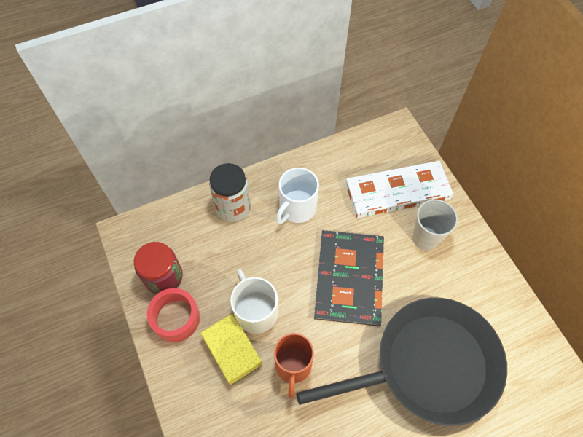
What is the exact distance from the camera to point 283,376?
3.258 feet

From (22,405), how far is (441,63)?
2125mm

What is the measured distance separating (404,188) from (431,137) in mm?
1101

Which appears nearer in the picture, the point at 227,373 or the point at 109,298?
the point at 227,373

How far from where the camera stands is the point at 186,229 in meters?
1.18

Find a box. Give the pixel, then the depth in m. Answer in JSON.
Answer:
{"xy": [398, 189], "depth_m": 1.198}

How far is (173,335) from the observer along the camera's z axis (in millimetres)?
1024

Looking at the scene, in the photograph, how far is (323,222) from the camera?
1189 mm

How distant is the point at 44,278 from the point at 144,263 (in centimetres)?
108.1

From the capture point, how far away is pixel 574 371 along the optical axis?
104.6 cm

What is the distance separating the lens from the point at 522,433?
0.99 meters

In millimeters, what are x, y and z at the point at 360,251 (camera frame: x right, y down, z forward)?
(147, 71, 1145)

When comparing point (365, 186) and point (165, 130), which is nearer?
point (365, 186)

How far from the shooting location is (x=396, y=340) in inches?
41.98

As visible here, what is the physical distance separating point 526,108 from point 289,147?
34.37 inches

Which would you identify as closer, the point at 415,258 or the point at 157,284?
the point at 157,284

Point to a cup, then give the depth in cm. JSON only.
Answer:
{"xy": [434, 222], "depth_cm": 115.6}

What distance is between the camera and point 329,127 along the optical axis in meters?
1.91

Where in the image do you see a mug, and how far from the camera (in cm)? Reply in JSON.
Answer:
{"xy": [297, 190], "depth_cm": 122.0}

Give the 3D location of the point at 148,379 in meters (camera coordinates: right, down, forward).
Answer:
(-0.276, 0.310, 1.033)
